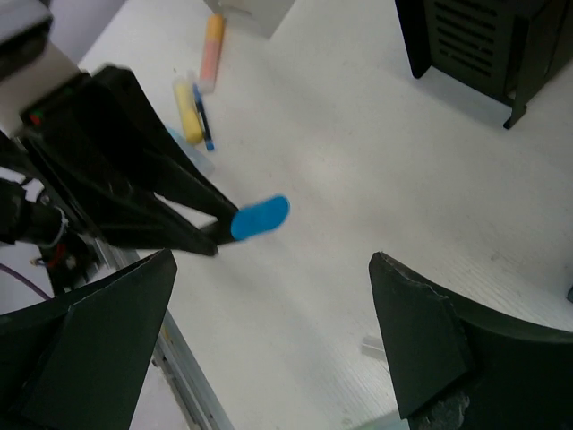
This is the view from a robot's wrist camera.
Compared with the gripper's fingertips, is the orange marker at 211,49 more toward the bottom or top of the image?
top

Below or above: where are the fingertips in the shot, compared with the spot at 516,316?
above

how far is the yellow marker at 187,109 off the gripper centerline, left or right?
5.1 inches to the left

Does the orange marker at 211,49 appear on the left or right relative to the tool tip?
left

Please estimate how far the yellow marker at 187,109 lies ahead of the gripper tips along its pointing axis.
13.0 inches

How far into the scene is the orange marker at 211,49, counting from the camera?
19.0 inches

